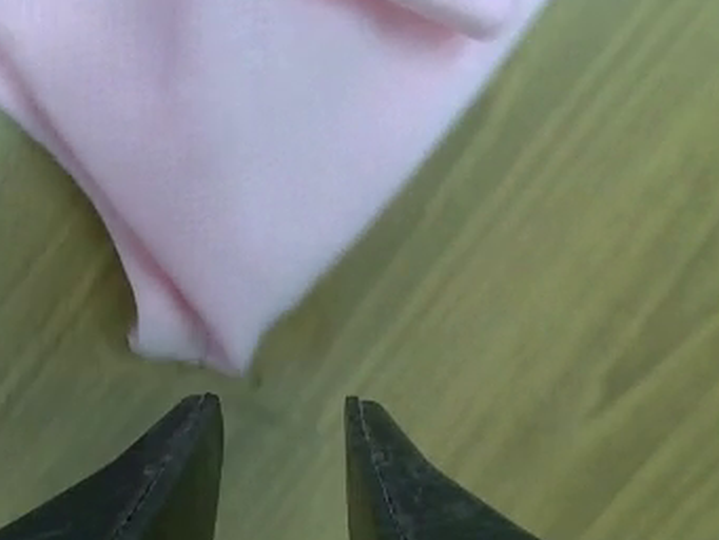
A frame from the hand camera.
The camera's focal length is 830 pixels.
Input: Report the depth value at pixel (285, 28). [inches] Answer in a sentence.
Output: Along the camera's viewing axis, pixel (285, 28) is 5.3 inches out.
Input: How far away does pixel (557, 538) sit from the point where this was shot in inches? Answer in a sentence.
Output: The depth of pixel (557, 538) is 8.1 inches.
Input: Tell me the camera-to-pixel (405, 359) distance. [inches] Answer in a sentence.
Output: The z-distance from the camera to pixel (405, 359) is 7.0 inches.
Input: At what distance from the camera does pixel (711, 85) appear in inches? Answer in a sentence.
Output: Pixel (711, 85) is at a depth of 6.8 inches.
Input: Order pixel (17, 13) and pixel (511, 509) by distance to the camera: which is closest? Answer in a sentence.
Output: In the depth comparison of pixel (17, 13) and pixel (511, 509), the closer one is pixel (17, 13).
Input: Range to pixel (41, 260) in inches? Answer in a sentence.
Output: Pixel (41, 260) lies at roughly 5.9 inches from the camera.
